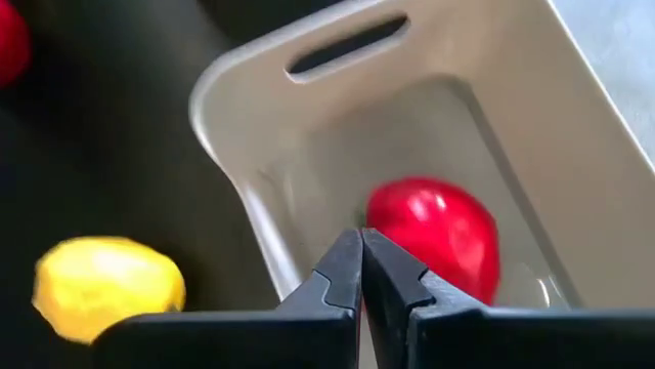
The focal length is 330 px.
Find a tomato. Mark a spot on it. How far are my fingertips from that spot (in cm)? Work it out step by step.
Where the fingertips would meet: at (365, 242), depth ≈ 10.9 cm
Tomato: at (439, 231), depth ≈ 12.7 cm
Ahead = object depth − fingertip depth = 12.7 − 10.9 = 1.8 cm
Right of the fingertips ≈ 3.0 cm
Down from the fingertips ≈ -0.1 cm
Distance = √(ahead² + right² + down²) = √(1.8² + 3.0² + (-0.1)²) = 3.5 cm
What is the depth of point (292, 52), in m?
0.127
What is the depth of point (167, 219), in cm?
19.6
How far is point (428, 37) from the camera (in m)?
0.151
